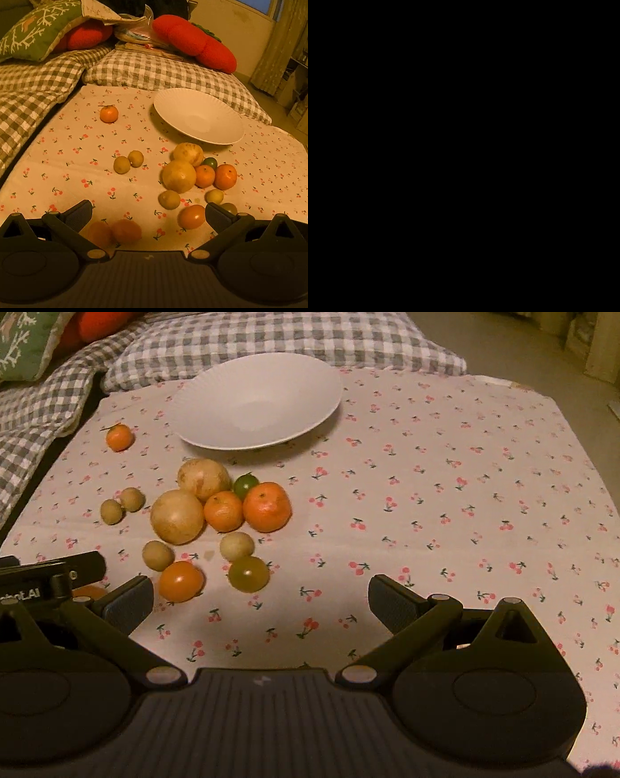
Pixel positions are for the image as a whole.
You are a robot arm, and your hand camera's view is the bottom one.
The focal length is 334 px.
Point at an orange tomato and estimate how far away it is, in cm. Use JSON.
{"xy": [181, 582], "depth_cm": 22.5}
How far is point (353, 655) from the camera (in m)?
0.19
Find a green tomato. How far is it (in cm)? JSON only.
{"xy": [249, 573], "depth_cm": 22.3}
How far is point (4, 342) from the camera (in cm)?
40.7
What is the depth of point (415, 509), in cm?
25.3
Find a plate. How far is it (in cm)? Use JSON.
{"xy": [255, 408], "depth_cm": 36.1}
